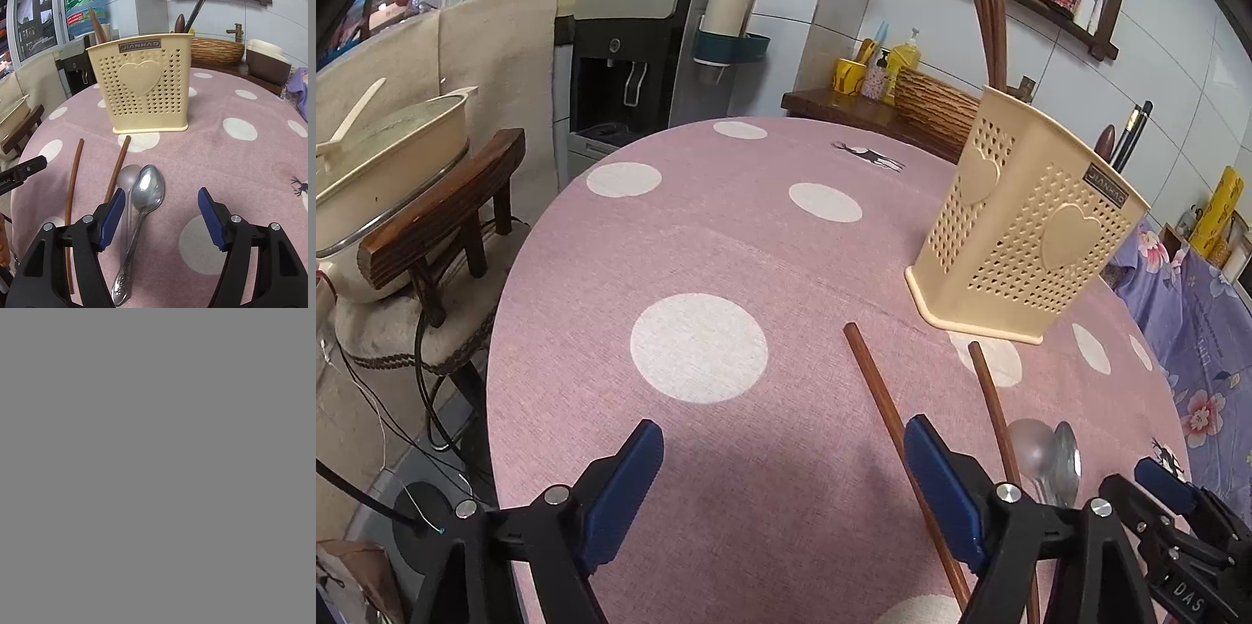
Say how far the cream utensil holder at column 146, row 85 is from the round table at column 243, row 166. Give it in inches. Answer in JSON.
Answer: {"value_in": 6.9}
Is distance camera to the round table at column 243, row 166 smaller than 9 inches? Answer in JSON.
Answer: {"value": true}
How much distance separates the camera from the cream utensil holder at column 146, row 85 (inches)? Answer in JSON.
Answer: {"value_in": 7.2}
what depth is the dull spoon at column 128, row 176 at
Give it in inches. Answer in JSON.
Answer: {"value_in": 7.2}
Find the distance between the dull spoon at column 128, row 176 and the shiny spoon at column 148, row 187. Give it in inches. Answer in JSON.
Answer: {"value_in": 1.5}
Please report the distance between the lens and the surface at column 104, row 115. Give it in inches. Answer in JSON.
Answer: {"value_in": 12.0}
